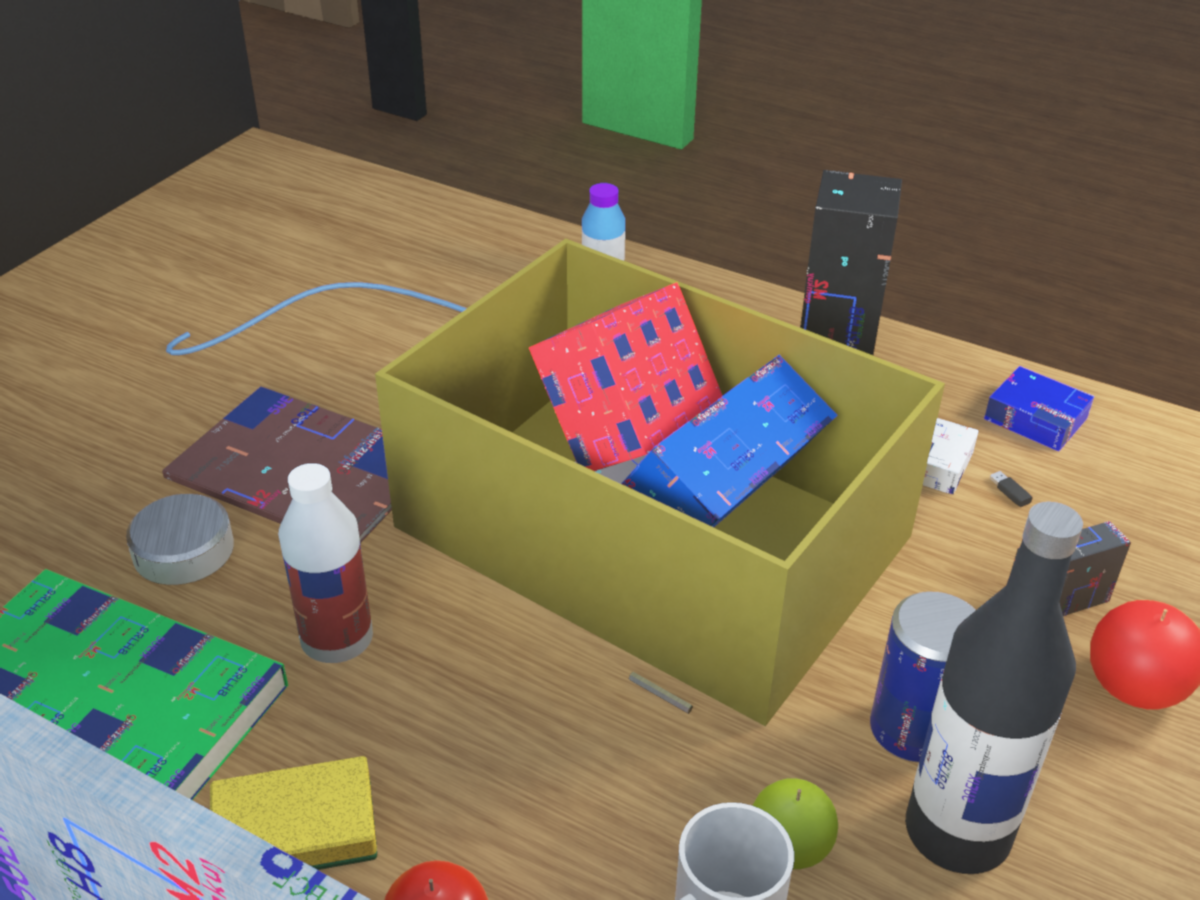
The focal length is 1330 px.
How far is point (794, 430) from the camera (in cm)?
109.5
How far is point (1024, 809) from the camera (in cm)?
89.6
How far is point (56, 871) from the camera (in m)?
0.693
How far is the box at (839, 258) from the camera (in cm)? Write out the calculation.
Actual size ≈ 7.4 cm
Opposite edges: (809, 254), (888, 267)
Size in pixels = √((888 - 809)² + (267 - 254)²) = 80 px
Depth = focal length · actual size / size in pixels = 1330 · 7.4 / 80 = 123.0 cm
